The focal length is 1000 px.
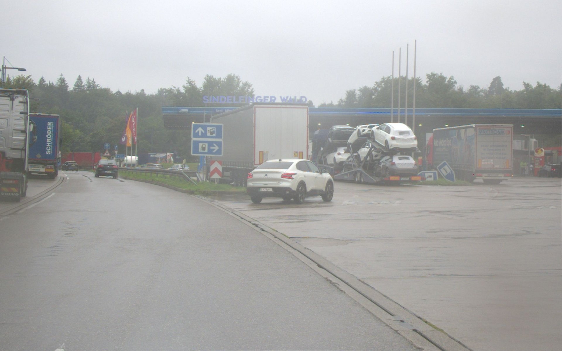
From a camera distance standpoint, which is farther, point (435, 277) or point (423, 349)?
point (435, 277)

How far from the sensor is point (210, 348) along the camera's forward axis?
8.05m

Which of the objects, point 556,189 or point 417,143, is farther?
point 417,143

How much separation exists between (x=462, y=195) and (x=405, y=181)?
22.4 feet

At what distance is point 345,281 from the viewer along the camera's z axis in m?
12.5

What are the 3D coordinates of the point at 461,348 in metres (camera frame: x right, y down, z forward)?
(1.51, 1.46, 8.34)

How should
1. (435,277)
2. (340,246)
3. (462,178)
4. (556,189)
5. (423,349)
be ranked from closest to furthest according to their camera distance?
(423,349)
(556,189)
(435,277)
(340,246)
(462,178)

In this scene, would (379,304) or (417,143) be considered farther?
(417,143)

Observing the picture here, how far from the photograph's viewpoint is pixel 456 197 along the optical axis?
63.4 metres

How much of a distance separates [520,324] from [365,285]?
10.2 feet

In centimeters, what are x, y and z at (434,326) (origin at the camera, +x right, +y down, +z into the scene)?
(144, 143, 933)

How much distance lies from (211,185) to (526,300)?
1332 inches

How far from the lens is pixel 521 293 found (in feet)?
37.6

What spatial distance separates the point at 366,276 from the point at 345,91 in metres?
32.3

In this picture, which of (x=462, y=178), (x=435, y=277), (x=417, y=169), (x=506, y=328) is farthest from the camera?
(x=462, y=178)

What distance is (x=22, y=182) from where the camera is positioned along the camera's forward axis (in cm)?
3295

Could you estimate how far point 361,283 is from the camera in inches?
497

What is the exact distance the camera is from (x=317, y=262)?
15010 mm

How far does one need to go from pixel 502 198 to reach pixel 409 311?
190 feet

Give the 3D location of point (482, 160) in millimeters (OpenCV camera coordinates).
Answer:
(13483, -784, 66362)

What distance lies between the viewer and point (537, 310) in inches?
408

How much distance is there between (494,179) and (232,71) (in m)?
26.0

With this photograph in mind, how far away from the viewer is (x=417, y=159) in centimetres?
5808
